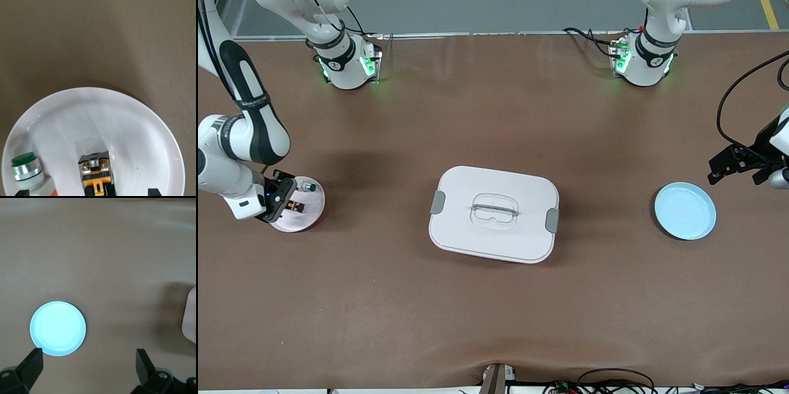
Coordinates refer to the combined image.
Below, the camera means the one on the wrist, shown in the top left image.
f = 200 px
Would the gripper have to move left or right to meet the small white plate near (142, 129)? I'm going with right.
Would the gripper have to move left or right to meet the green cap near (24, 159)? I'm going with left.
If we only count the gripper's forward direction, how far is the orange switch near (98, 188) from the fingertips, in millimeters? Looks like 18 millimeters.
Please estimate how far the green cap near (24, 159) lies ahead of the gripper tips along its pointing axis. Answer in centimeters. 3.6 centimeters more.
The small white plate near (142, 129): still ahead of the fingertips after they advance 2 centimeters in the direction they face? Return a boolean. true
